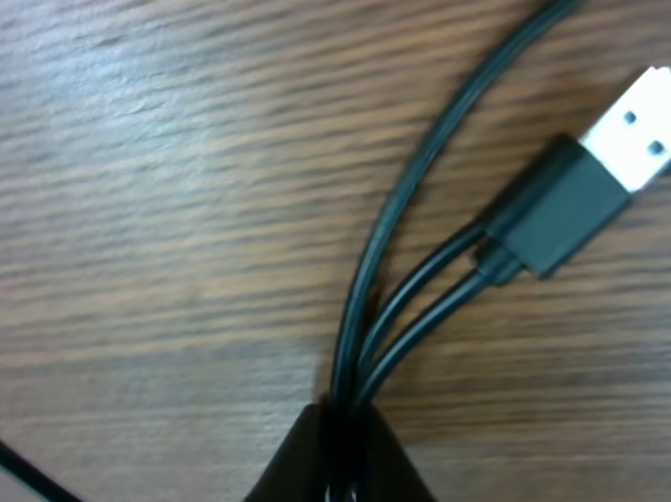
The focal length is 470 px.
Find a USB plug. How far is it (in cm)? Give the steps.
Pixel: (578, 185)
Endpoints: (550, 142), (617, 213)
Span in pixels = √((617 - 550)² + (213 - 142)²) = 98 px
Physical span ≈ 1.5 cm
Distance from the camera = focal length · physical span / span in pixels = 470 · 1.5 / 98 = 7.2 cm
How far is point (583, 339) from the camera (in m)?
0.083
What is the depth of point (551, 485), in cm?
9.4
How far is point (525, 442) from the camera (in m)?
0.092
